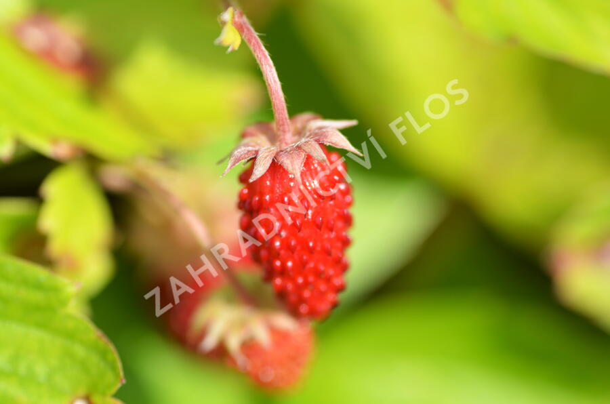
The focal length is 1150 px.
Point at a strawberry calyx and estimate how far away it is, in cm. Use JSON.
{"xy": [297, 146], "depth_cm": 11.1}
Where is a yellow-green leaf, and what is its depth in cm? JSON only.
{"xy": [77, 226], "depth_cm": 13.6}
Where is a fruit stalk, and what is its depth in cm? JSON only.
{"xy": [266, 75], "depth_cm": 10.9}
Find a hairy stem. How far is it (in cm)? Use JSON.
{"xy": [192, 226], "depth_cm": 13.0}
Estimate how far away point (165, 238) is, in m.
0.151
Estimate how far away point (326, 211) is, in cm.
11.5
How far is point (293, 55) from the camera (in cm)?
17.4
